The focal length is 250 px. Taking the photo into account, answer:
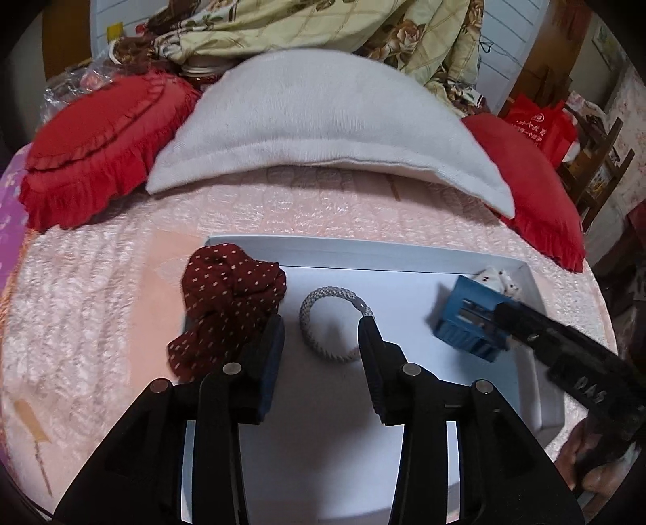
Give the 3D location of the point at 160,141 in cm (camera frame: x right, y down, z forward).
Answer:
(-16.8, -13.0, 20.1)

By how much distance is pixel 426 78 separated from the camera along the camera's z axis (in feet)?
1.927

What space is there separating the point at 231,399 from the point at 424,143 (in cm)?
25.1

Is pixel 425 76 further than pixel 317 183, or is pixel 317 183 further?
pixel 425 76

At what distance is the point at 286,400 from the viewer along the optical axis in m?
0.145

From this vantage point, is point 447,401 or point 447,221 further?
point 447,221

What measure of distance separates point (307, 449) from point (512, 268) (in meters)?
0.281

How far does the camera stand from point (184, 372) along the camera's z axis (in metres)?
0.108

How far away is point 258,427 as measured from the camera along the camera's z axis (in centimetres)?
13.1

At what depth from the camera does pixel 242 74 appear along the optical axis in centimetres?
21.7

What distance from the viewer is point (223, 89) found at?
0.208 metres

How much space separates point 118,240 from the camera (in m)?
0.176

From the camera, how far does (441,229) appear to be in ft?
0.845

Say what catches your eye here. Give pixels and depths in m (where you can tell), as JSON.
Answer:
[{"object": "dark red dotted scrunchie", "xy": [229, 291], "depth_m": 0.135}, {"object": "floral blanket", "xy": [306, 28]}, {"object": "silver braided ring", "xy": [305, 318]}, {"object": "grey-white pillow", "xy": [323, 120], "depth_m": 0.198}, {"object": "red bag", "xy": [541, 125]}, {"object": "shallow white box", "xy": [363, 247], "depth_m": 0.190}]

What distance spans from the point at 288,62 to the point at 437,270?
283mm

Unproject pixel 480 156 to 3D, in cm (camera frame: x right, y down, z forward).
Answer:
(18.8, -12.6, 22.5)

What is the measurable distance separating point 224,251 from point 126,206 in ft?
0.534

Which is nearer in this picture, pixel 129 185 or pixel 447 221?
pixel 129 185
